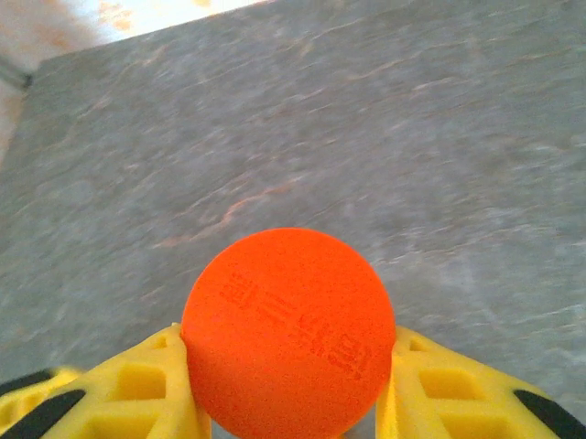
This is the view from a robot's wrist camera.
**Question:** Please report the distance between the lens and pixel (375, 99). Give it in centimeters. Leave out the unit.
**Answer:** 34.3

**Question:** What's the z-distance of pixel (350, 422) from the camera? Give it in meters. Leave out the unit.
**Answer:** 0.078

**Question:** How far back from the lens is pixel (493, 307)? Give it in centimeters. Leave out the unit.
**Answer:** 25.4

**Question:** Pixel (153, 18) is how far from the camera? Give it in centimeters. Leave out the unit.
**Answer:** 49.9

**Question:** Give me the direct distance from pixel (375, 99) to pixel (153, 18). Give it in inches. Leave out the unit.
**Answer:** 14.1

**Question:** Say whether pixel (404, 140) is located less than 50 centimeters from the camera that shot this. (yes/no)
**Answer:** yes

